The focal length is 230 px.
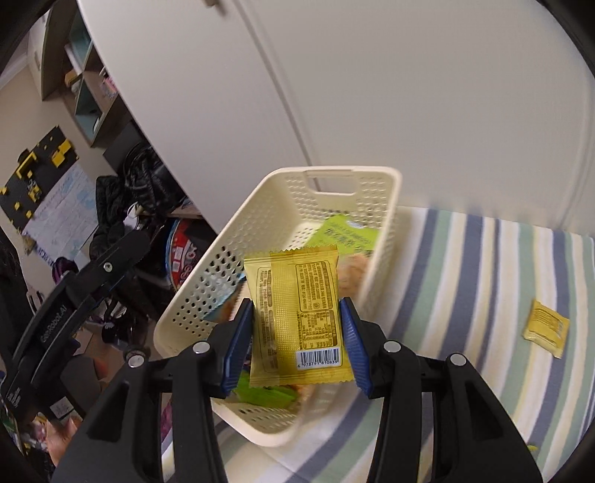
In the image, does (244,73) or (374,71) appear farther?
(244,73)

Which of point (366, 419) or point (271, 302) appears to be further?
point (366, 419)

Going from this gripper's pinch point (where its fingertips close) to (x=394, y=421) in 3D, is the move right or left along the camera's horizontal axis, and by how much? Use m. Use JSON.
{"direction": "right", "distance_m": 0.025}

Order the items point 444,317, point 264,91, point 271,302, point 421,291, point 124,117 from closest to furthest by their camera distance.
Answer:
point 271,302
point 444,317
point 421,291
point 264,91
point 124,117

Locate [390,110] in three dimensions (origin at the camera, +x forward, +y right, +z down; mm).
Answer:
(224, 112, -161)

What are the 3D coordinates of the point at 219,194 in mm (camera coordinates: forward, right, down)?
(552, -194, -129)

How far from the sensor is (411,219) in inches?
12.30

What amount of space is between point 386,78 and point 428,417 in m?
0.36

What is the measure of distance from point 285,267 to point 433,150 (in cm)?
24.8

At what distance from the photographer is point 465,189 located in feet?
0.81

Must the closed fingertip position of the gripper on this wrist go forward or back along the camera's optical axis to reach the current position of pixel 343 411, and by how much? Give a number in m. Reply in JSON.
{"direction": "forward", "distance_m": 0.060}

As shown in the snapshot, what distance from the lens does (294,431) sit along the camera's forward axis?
4.39 inches

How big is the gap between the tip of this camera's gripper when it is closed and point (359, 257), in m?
0.11

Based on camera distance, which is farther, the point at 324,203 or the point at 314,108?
the point at 324,203

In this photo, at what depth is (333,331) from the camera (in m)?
0.11

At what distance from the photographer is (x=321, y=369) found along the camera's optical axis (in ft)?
0.34

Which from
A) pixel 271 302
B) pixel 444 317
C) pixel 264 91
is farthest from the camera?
pixel 264 91

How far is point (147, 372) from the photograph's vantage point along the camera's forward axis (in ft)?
0.20

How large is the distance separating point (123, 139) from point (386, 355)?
1.36 m

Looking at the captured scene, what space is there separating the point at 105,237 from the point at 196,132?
94.3cm

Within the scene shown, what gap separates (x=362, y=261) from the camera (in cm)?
21.0

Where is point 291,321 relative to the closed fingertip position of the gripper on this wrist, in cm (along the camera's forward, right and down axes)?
(-1.9, -0.3, 0.1)

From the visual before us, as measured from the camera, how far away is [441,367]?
0.07 meters

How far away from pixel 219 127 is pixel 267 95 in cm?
13.2

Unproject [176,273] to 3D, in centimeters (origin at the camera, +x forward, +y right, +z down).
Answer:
(97.6, -56.7, 13.1)

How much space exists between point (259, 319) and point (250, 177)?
384 millimetres

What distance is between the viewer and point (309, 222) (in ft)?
1.24
